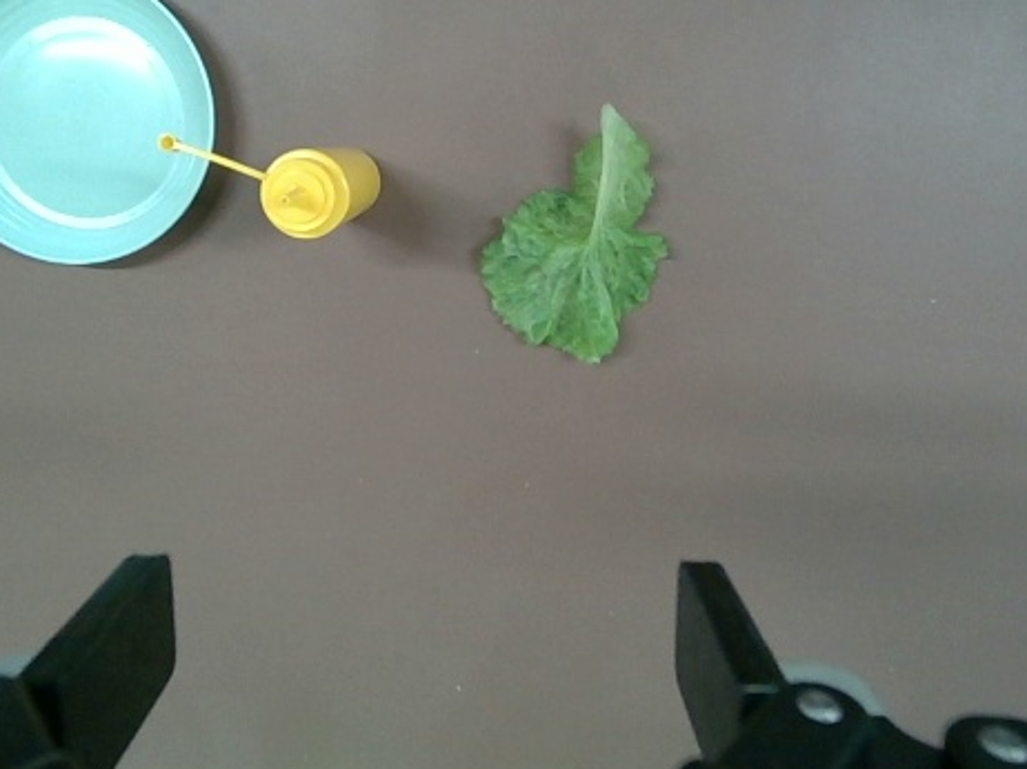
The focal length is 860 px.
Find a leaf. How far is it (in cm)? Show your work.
Location: (570, 265)
Edges: (519, 329), (653, 177)
Span in the image = sqrt((653 - 519)^2 + (329 - 177)^2) = 203 px
Physical span: about 13.9 cm
Distance = focal length * physical span / span in the image = 860 * 13.9 / 203 = 58.9 cm
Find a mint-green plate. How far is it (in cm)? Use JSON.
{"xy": [56, 76], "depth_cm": 58.7}
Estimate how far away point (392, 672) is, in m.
0.650
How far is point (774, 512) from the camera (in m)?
0.624
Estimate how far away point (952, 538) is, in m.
0.624
